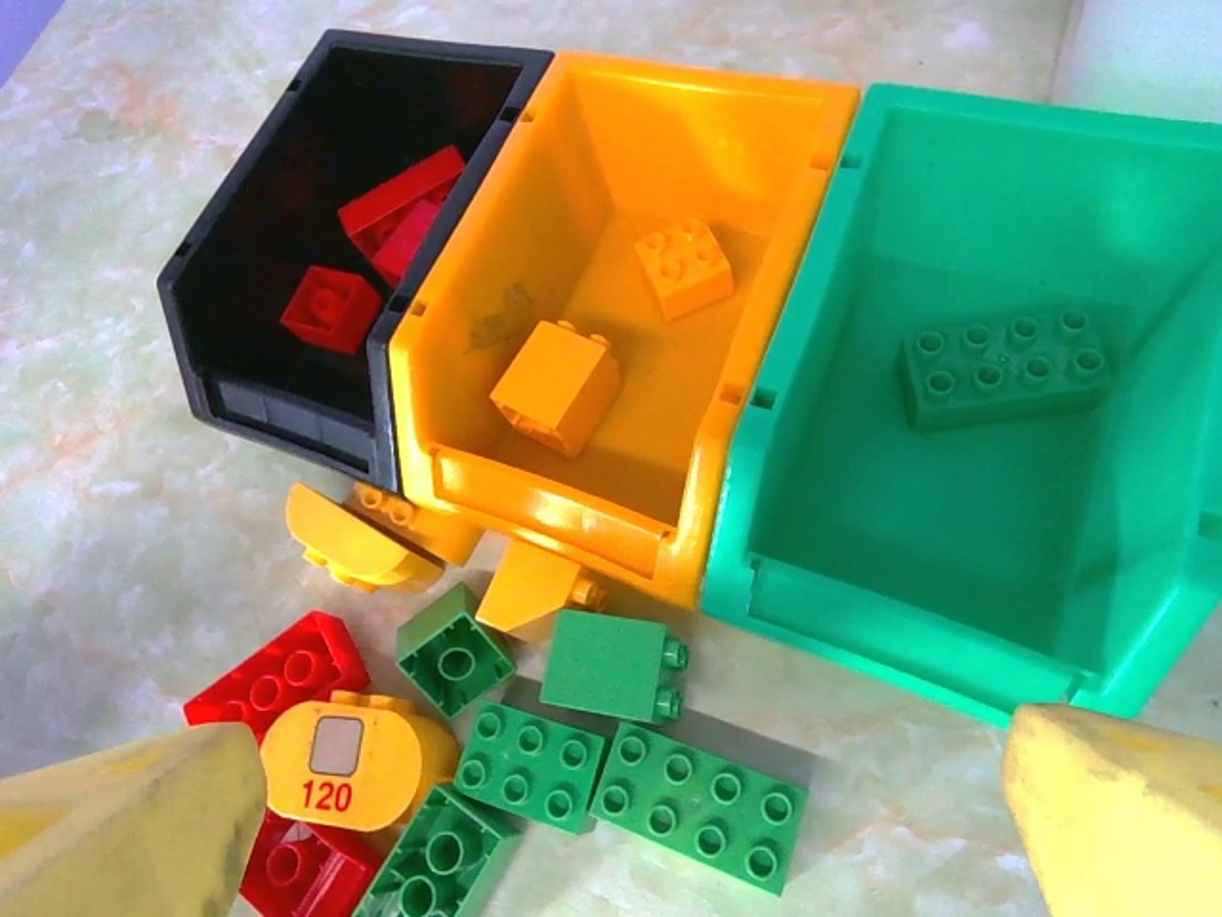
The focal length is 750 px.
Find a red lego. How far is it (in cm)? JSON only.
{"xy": [312, 660], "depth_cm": 28.0}
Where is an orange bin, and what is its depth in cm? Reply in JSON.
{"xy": [621, 151], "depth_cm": 31.4}
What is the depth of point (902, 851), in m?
0.232
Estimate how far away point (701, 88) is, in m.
0.269
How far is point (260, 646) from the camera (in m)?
0.313
